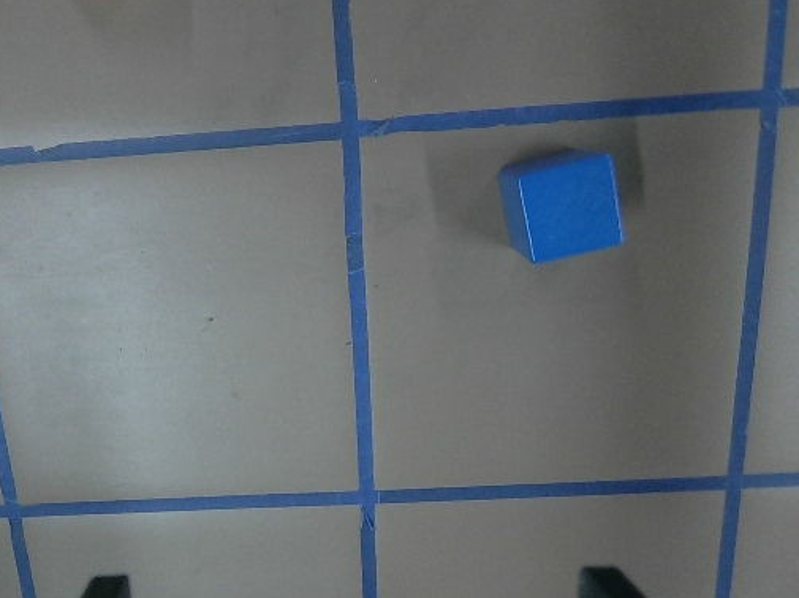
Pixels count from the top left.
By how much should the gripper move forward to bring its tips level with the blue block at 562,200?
238 mm.

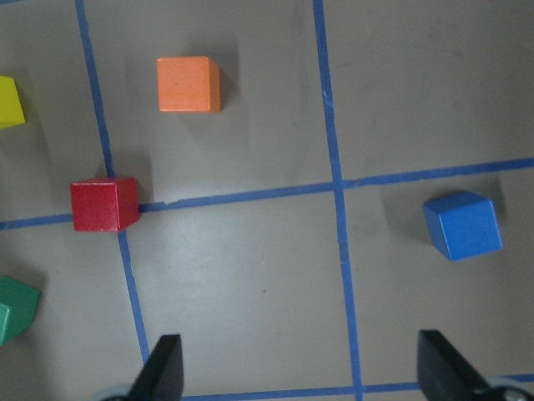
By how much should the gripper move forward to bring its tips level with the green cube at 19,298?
267 mm.

